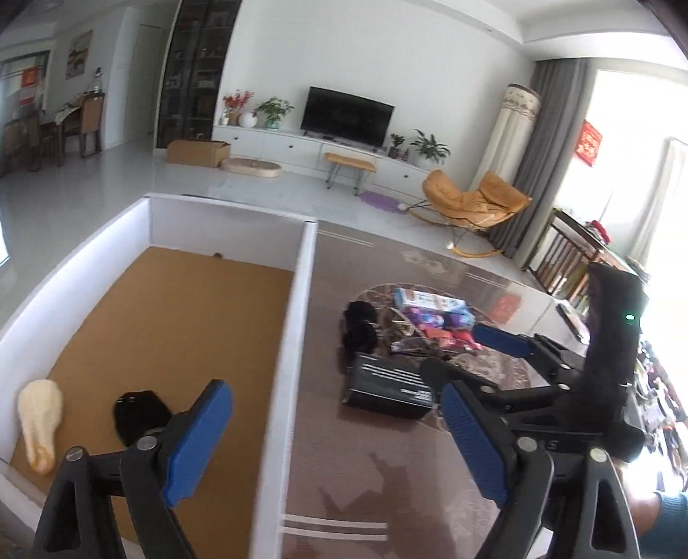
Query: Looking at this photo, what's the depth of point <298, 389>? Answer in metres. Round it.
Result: 0.29m, roughly.
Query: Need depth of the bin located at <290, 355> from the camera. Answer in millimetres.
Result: Approximately 215mm.
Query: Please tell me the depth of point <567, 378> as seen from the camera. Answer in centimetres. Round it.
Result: Close to 14cm.
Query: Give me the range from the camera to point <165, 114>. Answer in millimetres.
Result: It's 2468mm away.
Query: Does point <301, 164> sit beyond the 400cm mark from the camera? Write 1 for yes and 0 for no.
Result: 0
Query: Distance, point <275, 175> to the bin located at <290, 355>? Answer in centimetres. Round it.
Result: Approximately 265cm.
